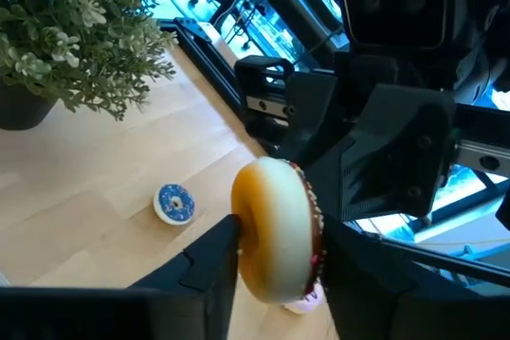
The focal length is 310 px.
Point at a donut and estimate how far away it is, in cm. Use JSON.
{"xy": [275, 207], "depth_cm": 8.6}
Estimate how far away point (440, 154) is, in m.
0.116
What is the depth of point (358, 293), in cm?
6.9
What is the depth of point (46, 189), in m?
0.278
